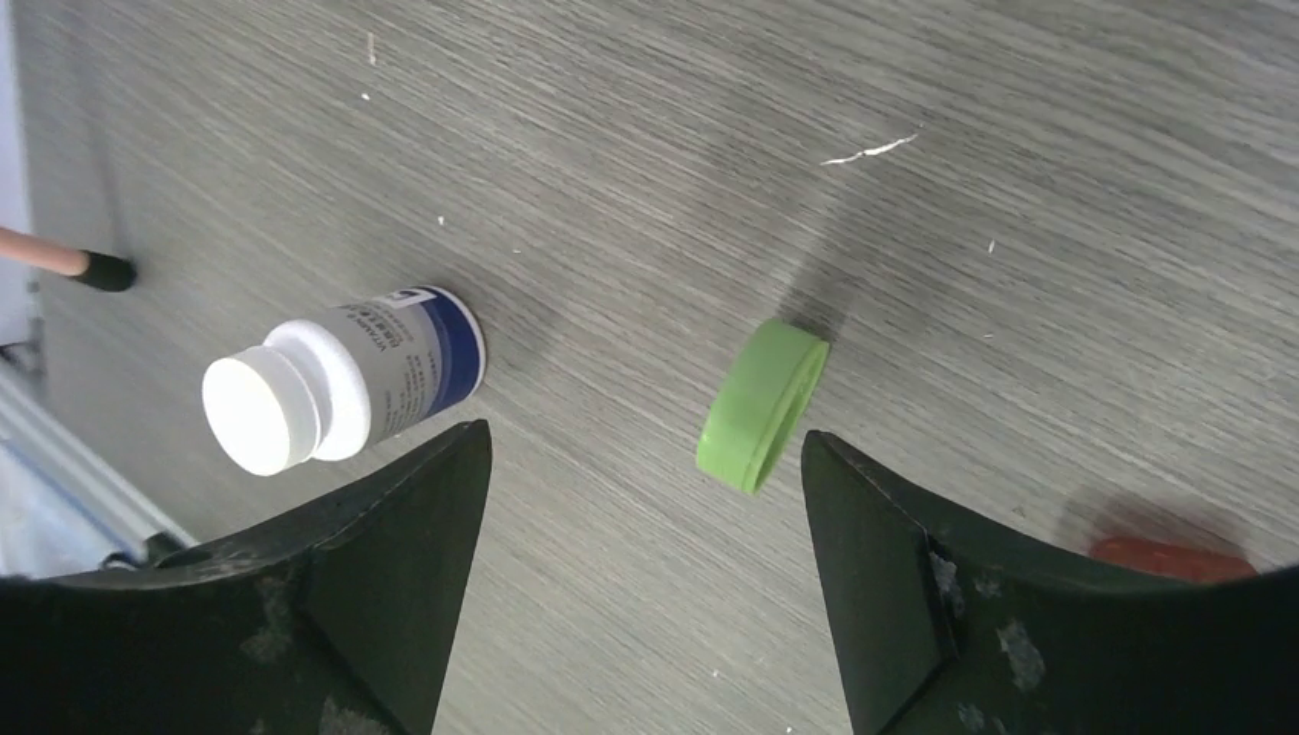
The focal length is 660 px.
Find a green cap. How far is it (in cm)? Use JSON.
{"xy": [762, 406], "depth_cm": 17.0}
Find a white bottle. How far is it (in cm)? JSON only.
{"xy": [345, 383], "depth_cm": 21.1}
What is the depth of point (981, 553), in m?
0.080
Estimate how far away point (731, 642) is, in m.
0.257
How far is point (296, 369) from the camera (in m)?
0.205
